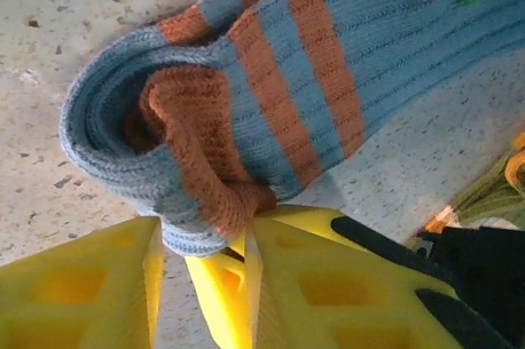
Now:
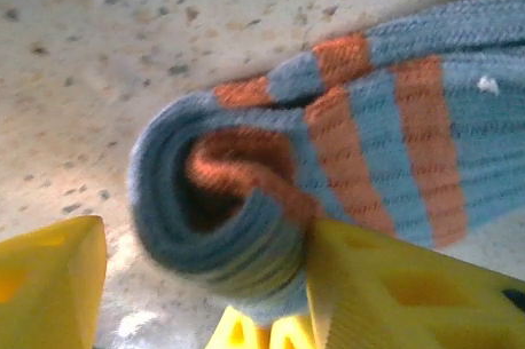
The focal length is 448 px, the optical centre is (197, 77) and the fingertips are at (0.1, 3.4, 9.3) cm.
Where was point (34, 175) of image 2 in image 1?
[29, 152]
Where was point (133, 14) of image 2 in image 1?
out of view
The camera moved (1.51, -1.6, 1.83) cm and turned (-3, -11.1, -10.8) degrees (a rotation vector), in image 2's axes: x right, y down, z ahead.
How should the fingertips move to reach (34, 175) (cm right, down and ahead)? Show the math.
Same point in image 1: (29, 152)
Lens distortion: small
Corrected for the turn = (29, 152) rotated by (3, 11.1, 10.8) degrees = (114, 102)
Parallax in x = 114 - 34 = 80 px
Pixels from centre = 114 - 197 = -83 px
Depth = (focal length * move right - pixels from centre * move ahead) / parallax = (448 * 1.51 - (-83) * 1.83) / 80 = (676.48 - (-151.89)) / 80 = 828.37 / 80 = 10.4 cm
Right of the camera = (x - centre x) * depth / focal length = (34 - 197) * 10.4 / 448 = -3.8 cm
Down from the camera = (y - centre y) * depth / focal length = (175 - 77) * 10.4 / 448 = 2.3 cm
From the fingertips = (right, down, depth) - fingertips = (-3.8, 2.3, 10.4) - (0.1, 3.4, 9.3) = (-3.9, -1.1, 1.1) cm
If I closed now, would that point be between the fingertips? maybe
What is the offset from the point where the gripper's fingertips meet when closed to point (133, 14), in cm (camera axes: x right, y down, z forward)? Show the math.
Same point in image 1: out of view, so can't triangulate
Depth by eye ≈ 7.6 cm
Right of the camera = (x - centre x) * depth / focal length = (133 - 197) * 7.6 / 448 = -1.1 cm
Down from the camera = (y - centre y) * depth / focal length = (14 - 77) * 7.6 / 448 = -1.1 cm
From the fingertips = (right, down, depth) - fingertips = (-1.1, -1.1, 7.6) - (0.1, 3.4, 9.3) = (-1.2, -4.5, -1.7) cm
If I closed now, would that point be between the fingertips? no
